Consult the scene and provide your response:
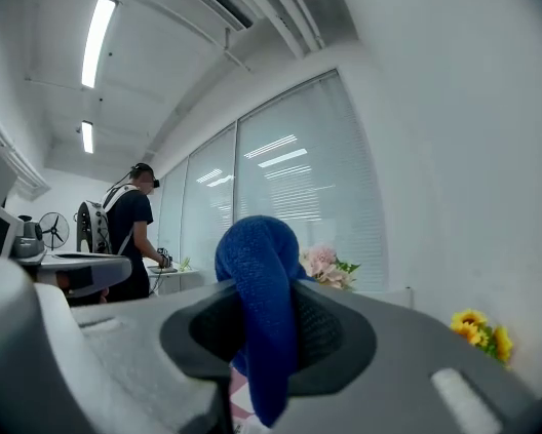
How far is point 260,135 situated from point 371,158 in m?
0.93

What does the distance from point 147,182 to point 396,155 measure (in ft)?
5.56

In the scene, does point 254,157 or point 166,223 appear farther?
point 166,223

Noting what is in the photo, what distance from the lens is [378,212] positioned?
0.71 metres

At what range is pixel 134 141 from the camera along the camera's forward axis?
2.77 meters

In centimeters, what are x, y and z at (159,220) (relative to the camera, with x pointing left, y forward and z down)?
(203.3, 248.5, 9.1)

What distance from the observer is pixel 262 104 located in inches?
49.11

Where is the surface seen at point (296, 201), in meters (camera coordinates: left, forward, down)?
(-0.164, 0.996, -0.099)

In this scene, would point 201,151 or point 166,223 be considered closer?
point 201,151

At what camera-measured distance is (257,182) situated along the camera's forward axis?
1.21 meters

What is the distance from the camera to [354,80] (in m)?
0.76

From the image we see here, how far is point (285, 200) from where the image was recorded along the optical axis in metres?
1.04

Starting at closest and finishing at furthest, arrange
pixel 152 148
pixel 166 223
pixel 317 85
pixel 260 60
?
pixel 317 85
pixel 260 60
pixel 166 223
pixel 152 148

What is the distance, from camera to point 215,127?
5.509 feet

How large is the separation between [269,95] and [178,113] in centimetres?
231.0

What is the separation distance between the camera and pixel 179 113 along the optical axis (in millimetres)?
2360

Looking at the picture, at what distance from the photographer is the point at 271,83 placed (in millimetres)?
1211

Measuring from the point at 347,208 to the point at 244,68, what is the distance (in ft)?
6.39

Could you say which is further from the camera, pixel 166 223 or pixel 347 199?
pixel 166 223

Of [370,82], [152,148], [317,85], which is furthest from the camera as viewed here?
[152,148]

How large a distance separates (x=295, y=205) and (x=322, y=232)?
25.0cm

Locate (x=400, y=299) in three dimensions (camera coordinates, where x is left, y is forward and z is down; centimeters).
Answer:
(-59.0, 55.1, 39.1)

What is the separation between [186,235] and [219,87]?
2212mm
